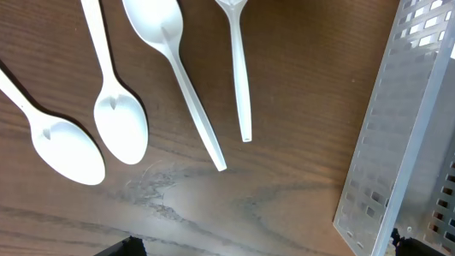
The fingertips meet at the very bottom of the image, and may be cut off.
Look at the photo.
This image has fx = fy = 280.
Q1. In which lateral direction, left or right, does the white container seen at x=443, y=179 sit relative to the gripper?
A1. That's right.

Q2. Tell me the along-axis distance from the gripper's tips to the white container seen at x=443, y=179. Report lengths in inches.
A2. 7.0 inches or so.

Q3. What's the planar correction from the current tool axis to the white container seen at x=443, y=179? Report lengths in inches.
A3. Move the gripper 7.3 inches to the right and 3.1 inches down.

